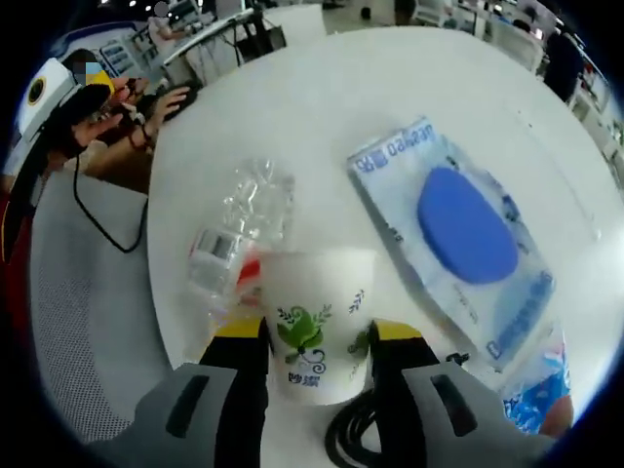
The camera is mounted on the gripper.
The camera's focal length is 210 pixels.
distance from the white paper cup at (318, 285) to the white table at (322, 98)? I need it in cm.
roughly 25.0cm
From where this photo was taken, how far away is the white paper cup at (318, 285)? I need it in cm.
Its depth is about 8.5cm.
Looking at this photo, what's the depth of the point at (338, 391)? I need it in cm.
Roughly 8.4cm from the viewpoint.
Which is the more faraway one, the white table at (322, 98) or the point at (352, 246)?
The white table at (322, 98), I'd say.
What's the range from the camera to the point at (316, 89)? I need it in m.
Around 0.250m.
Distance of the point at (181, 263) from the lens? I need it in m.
0.181m or so.
